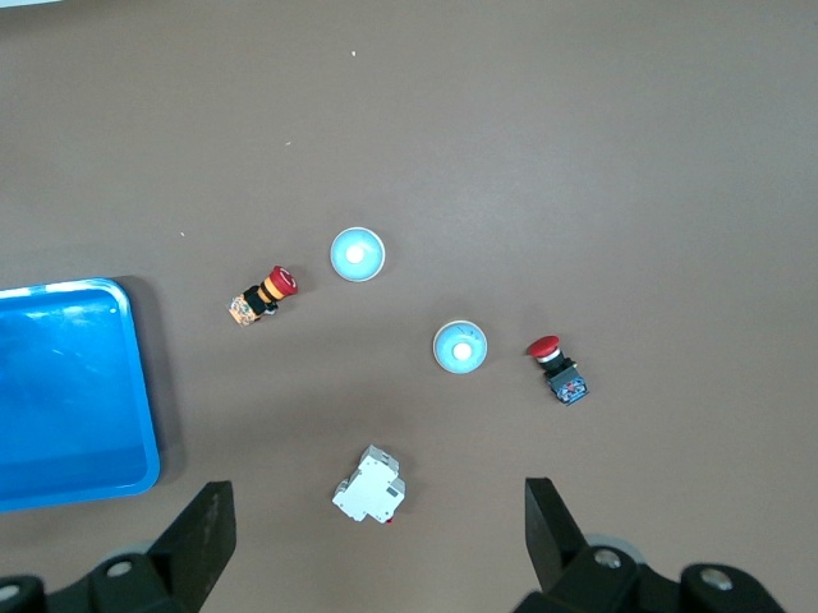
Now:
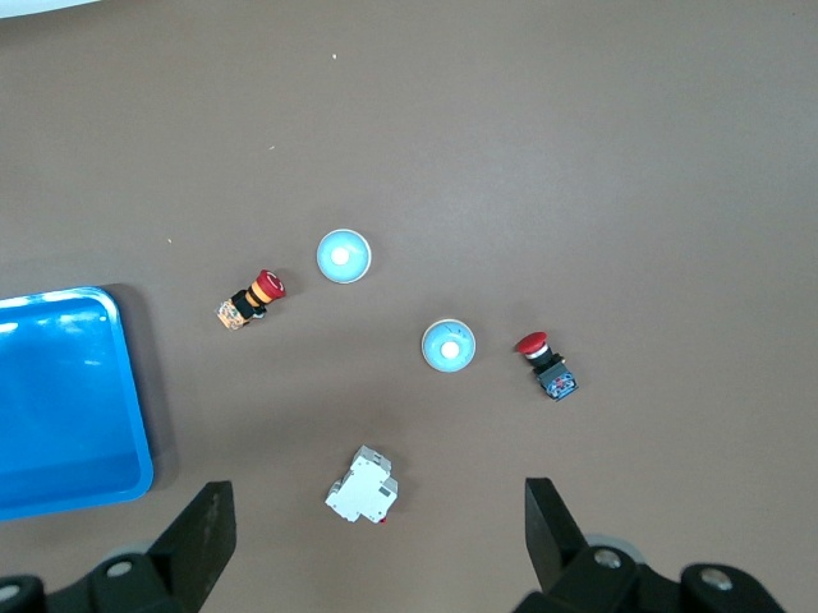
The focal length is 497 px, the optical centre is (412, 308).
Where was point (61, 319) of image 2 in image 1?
[71, 310]
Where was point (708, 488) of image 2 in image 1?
[716, 496]
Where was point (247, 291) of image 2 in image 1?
[259, 287]
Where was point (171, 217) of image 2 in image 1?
[185, 211]
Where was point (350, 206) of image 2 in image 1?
[365, 204]
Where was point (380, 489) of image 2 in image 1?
[387, 489]
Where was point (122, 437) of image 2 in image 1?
[128, 430]
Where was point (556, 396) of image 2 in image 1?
[567, 400]
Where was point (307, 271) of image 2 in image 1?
[320, 268]
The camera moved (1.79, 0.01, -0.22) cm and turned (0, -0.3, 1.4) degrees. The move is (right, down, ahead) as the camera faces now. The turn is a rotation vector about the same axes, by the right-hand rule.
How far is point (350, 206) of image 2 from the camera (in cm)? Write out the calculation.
Same point in image 1: (365, 204)
Lens distortion: small
Corrected for the turn = (365, 204) rotated by (0, 0.3, -1.4) degrees = (365, 205)
Shift in x = 365 - 350 = 15 px
Pixels from centre = 365 - 412 = -47 px
Depth = (focal length * move right - pixels from centre * move ahead) / shift = (497 * 1.79 - (-47) * (-0.22)) / 15 = (889.63 - 10.34) / 15 = 879.29 / 15 = 58.6 cm
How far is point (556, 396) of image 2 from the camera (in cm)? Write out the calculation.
Same point in image 1: (567, 400)
Lens distortion: small
Corrected for the turn = (567, 400) rotated by (0, 0.3, -1.4) degrees = (572, 396)
Shift in x = 572 - 556 = 16 px
Pixels from centre = 572 - 412 = 160 px
Depth = (focal length * move right - pixels from centre * move ahead) / shift = (497 * 1.79 - 160 * (-0.22)) / 16 = (889.63 - (-35.2)) / 16 = 924.83 / 16 = 57.8 cm
